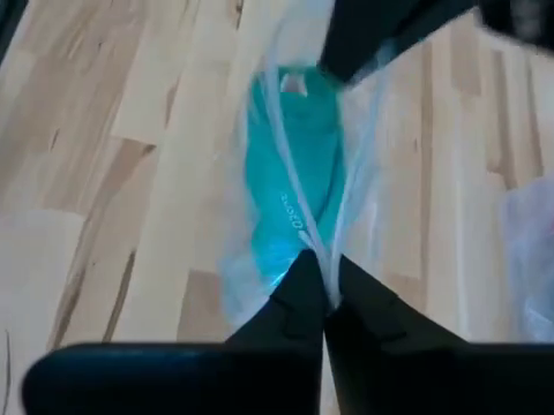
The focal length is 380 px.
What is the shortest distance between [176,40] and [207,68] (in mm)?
40

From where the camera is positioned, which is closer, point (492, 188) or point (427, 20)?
point (427, 20)

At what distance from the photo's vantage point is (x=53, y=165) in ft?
0.993

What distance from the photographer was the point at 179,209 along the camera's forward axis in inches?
12.52

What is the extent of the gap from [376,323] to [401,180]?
0.344 m

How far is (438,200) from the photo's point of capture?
391 mm

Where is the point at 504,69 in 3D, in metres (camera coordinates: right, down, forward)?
(0.298, -0.180, 0.474)

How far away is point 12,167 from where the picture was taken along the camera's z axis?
294mm

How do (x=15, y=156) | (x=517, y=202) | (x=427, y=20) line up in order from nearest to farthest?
(x=427, y=20), (x=15, y=156), (x=517, y=202)

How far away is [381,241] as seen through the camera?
0.358m

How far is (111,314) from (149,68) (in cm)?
21.9

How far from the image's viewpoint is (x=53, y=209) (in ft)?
0.957

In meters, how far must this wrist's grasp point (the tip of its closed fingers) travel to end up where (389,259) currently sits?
0.264

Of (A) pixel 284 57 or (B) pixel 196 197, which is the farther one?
(A) pixel 284 57

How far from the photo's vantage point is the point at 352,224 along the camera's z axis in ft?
1.171

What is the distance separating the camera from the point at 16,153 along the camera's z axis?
0.979 ft

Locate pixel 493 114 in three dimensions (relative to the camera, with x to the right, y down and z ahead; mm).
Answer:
(266, -114, 447)

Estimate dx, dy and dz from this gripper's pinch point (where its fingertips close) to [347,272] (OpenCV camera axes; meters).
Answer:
(0.003, -0.003, -0.022)

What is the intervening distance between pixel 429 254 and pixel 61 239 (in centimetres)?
32.6

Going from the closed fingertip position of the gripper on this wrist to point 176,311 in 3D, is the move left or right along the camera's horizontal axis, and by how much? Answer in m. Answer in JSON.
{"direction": "left", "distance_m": 0.091}

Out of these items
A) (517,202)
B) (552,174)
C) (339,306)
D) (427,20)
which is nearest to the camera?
(339,306)

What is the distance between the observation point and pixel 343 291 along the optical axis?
0.258 feet

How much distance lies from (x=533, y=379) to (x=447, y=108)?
0.454m

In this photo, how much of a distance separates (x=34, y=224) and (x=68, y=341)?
0.091 meters

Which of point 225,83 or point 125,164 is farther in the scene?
point 225,83

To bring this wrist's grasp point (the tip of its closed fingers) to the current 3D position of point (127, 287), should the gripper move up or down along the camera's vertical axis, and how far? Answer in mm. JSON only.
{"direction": "down", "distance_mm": 43}

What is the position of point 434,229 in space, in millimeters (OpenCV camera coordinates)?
(162, 23, 379)
